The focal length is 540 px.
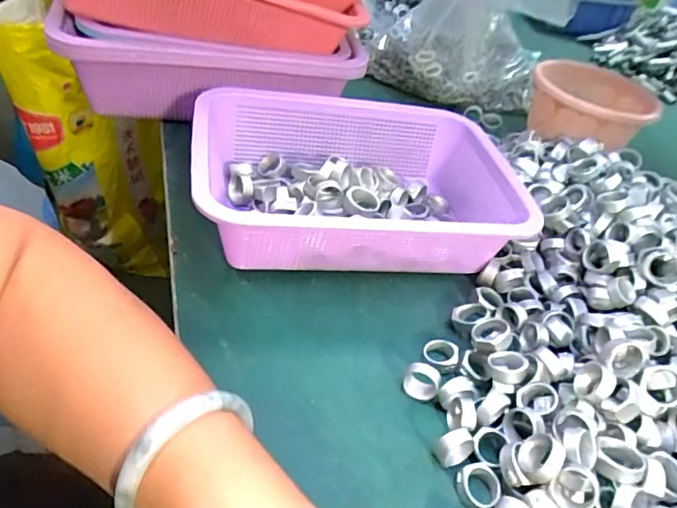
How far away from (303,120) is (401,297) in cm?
19.6

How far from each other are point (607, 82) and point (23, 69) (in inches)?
36.19

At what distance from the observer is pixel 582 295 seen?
433 millimetres

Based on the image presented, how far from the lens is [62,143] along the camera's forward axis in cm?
104.5

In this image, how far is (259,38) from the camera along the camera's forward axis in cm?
54.3

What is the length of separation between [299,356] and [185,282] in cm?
10.4

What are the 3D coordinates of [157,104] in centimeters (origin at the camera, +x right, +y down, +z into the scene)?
(-17.5, -14.5, 51.9)

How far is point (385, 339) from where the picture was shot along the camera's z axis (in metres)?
0.389

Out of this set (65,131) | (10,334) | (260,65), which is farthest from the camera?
(65,131)

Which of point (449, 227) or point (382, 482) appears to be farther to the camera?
point (449, 227)

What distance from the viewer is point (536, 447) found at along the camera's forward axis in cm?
30.8

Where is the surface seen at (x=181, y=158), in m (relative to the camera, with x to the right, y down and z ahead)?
(-0.148, -0.090, 0.504)

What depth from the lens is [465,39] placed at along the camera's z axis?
0.758 meters

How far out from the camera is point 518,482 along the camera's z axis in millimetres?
302

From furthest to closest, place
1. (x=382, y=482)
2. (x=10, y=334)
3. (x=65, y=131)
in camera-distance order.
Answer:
(x=65, y=131)
(x=382, y=482)
(x=10, y=334)

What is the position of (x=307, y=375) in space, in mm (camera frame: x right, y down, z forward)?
(-21, 80, 352)

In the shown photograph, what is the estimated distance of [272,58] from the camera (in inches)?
19.95

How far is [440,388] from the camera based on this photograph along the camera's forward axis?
344 millimetres

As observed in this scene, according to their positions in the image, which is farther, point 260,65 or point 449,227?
point 260,65

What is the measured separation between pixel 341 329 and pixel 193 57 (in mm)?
284

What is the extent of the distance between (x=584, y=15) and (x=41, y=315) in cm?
111.5

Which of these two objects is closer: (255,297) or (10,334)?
(10,334)

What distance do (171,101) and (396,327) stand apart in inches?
12.42
